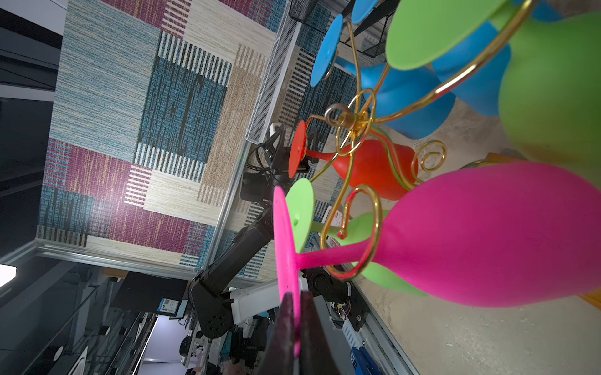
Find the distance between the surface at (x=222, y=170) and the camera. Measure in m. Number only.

0.773

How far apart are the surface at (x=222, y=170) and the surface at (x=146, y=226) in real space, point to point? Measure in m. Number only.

0.329

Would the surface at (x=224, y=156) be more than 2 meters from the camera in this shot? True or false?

False

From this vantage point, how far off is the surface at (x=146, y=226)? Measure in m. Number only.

0.759

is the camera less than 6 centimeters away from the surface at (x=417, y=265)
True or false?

False

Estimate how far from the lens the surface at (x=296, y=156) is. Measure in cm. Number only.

30.1

